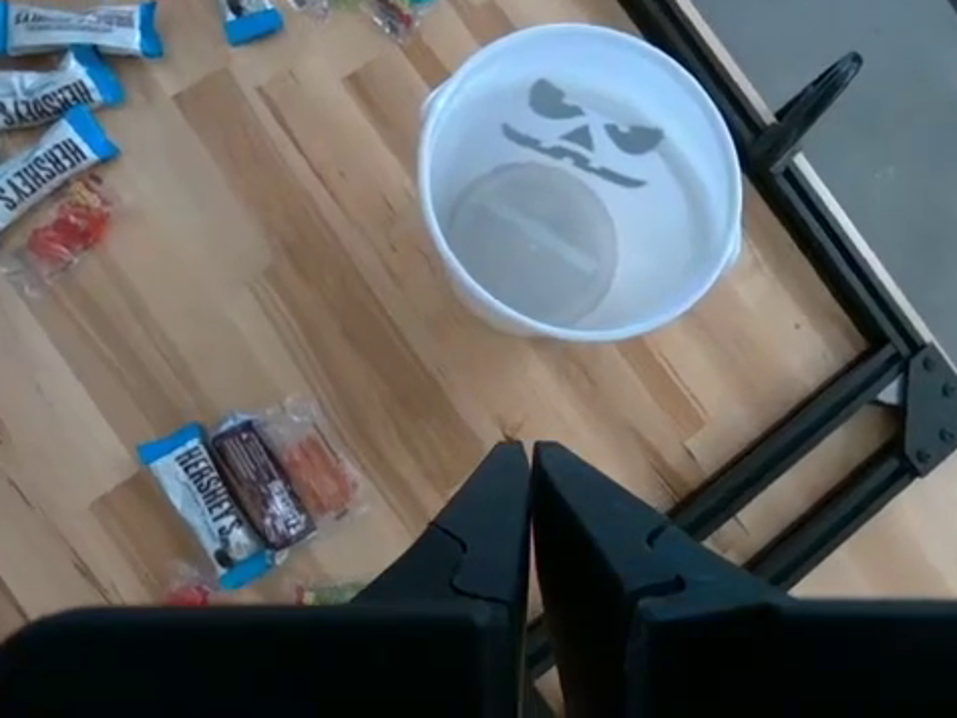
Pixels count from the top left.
Tell me the end-effector-frame translation to the round white plastic cup. In meters, please. A rough figure will do. Just the number. Count left and down and forward as positive.
Answer:
[-0.06, -0.07, 0.26]
